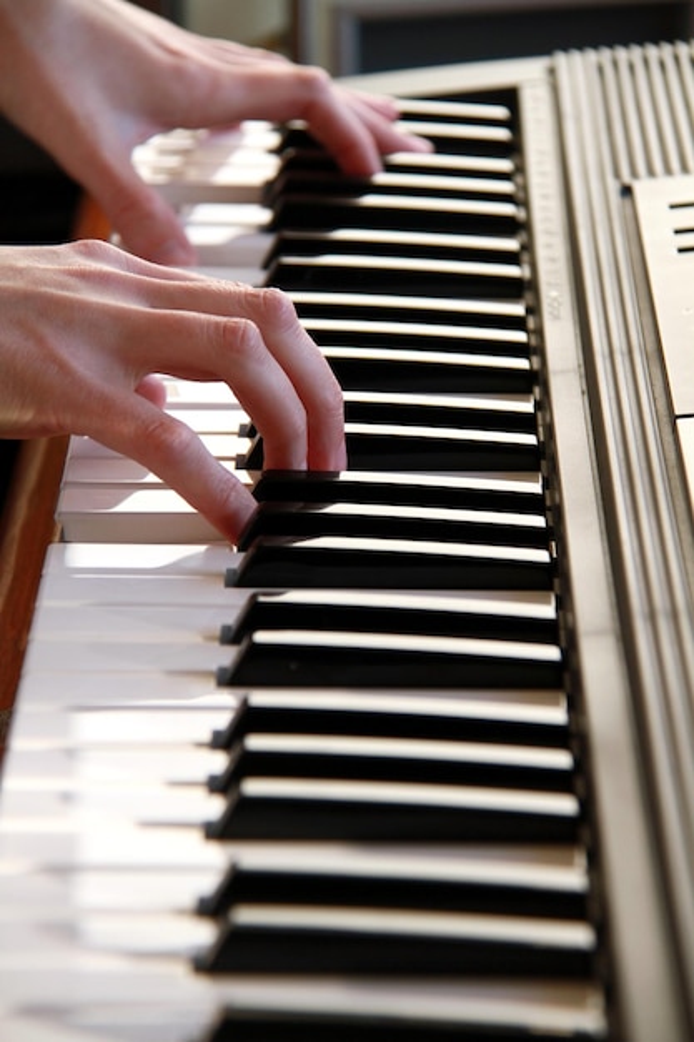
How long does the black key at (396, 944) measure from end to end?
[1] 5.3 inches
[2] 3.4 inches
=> [2]
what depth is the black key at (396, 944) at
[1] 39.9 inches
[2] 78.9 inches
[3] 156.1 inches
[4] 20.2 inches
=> [4]
